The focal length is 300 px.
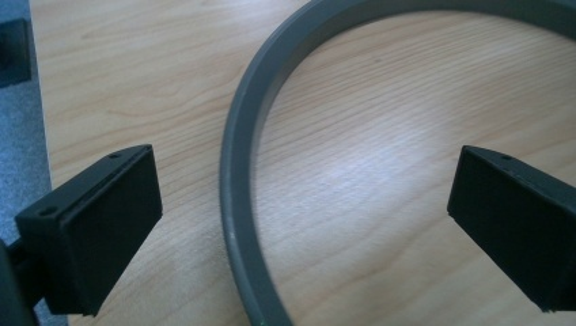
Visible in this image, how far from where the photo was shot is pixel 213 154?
0.147 metres

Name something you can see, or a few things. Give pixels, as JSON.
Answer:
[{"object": "ring", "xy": [239, 197]}]

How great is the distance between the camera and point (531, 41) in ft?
0.582

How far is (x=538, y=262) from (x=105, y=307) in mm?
145

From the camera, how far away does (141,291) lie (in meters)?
0.121

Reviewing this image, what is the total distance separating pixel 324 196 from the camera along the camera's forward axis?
137 mm

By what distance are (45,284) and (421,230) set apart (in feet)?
0.427

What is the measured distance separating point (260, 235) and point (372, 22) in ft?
0.482

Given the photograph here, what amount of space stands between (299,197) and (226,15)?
12.9 cm

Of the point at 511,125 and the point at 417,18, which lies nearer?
the point at 511,125

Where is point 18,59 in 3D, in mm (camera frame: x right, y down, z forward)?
(-814, -314, 886)

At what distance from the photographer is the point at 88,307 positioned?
61 millimetres

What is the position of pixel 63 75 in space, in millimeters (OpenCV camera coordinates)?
(-129, -50, 167)

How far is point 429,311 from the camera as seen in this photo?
11.7 centimetres

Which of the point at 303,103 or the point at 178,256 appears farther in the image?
the point at 303,103

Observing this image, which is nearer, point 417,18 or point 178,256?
point 178,256

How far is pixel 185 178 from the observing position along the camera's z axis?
0.141 meters

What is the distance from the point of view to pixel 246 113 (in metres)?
0.133
